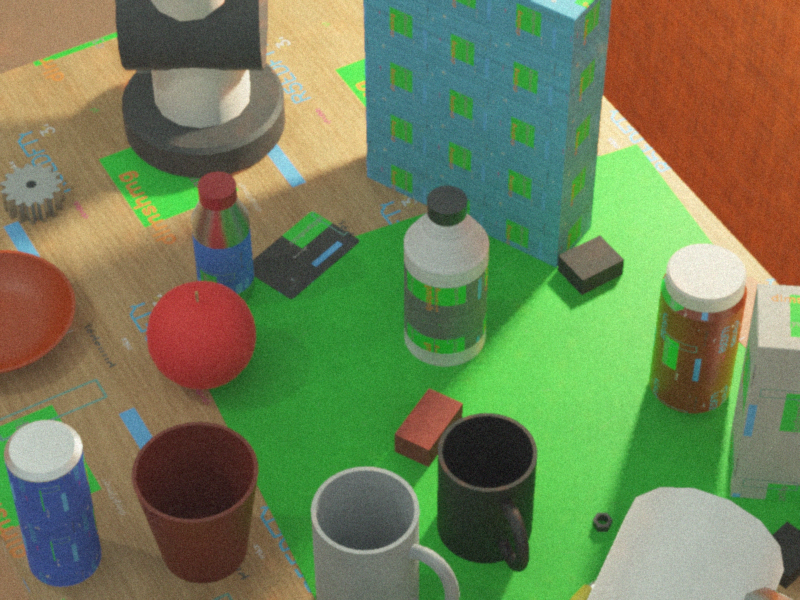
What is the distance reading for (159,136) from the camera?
1803 mm

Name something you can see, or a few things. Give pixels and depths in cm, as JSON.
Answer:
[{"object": "cup", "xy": [198, 489], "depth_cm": 156.1}, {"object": "bottle", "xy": [222, 235], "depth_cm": 165.6}]

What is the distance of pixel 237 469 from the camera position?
153.3 centimetres

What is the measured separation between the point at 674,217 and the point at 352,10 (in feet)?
1.254

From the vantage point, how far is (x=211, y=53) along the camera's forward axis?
1.732 meters

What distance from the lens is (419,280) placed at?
5.292ft

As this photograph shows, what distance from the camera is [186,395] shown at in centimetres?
165.9

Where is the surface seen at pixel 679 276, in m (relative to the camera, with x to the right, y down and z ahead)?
(0.204, -0.017, 1.560)

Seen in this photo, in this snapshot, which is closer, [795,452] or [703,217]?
[795,452]

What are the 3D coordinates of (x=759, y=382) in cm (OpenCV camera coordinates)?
(25.1, 5.8, 149.0)

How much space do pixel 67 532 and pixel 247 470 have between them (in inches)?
5.25

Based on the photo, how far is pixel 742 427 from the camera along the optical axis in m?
1.533

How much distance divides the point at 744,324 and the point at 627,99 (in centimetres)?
67.7

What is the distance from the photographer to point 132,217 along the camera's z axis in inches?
70.38

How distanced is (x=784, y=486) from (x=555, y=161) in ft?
1.008

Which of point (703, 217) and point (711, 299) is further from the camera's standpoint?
point (703, 217)

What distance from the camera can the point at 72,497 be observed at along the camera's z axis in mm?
1467
